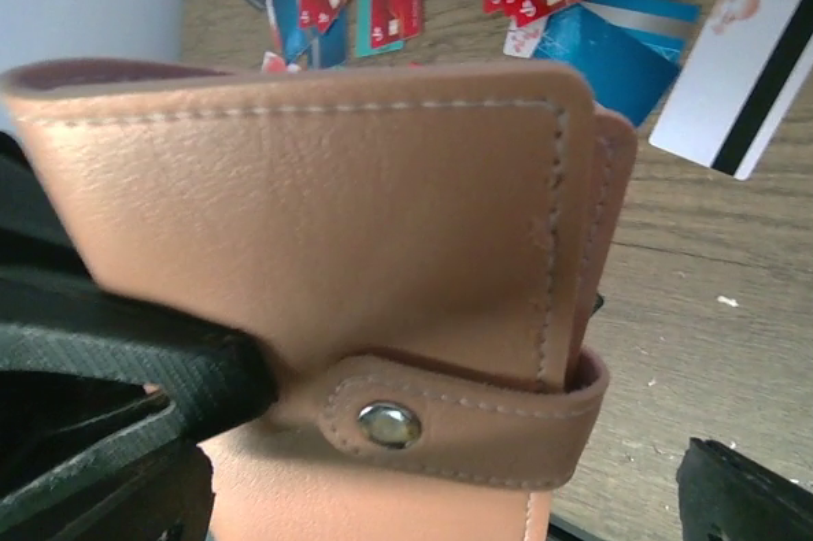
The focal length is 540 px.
### Compute the distance along the gripper's forward axis from the finger tips to the blue card at (628, 74). (in meters) Answer in a sentence.
Along the tool axis, the blue card at (628, 74) sits beyond the tool tip by 0.243 m.

### Is the arm lined up on the blue card at (628, 74), give or take 0.049 m?
no

### Give the sideways, vertical and forward/back distances from the fingertips to the thin card at (762, 39). (in meters) Answer in a sentence.
Measured from the fingertips in the gripper frame, the thin card at (762, 39) lies 0.151 m to the right, 0.069 m up and 0.206 m forward.

